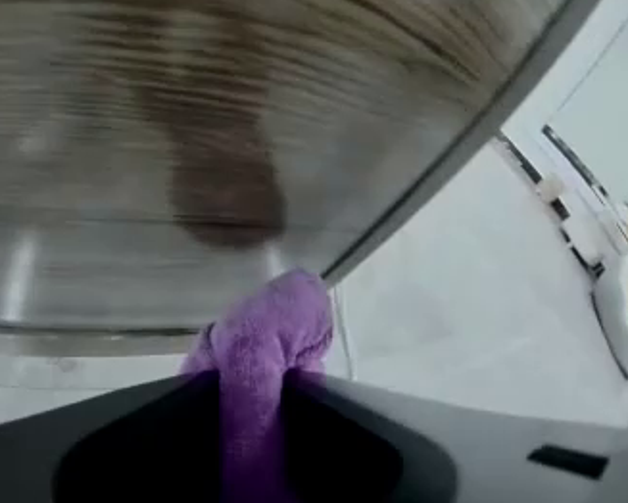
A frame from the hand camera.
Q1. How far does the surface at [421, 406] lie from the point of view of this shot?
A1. Depth: 2.9 inches.

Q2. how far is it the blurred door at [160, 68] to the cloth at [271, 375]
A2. Roughly 3.9 inches.

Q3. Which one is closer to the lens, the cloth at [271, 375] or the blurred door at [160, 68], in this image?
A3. Should be the blurred door.

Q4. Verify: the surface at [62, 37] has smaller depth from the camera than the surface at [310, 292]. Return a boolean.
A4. True

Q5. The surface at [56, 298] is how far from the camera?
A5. 5.4 inches, roughly.

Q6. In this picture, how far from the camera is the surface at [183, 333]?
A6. Estimated at 9.4 inches.

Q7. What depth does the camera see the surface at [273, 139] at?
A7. Close to 3.9 inches.

